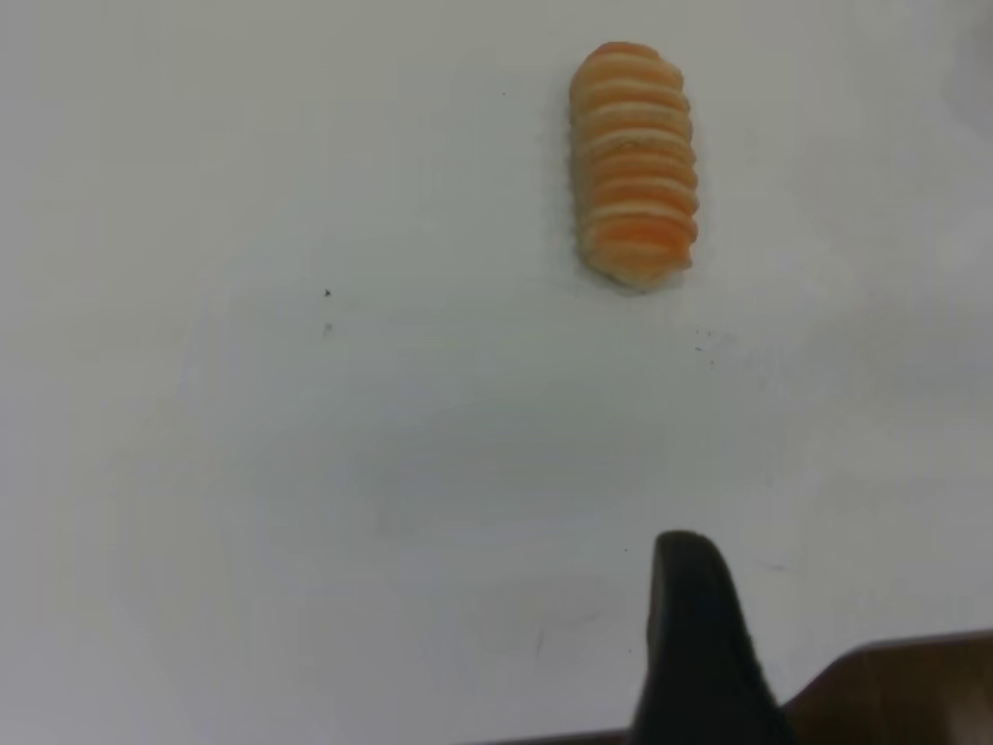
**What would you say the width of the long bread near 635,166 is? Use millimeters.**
That'd be about 66 millimeters.

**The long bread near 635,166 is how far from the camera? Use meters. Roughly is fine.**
The camera is 0.47 meters from the long bread near 635,166.

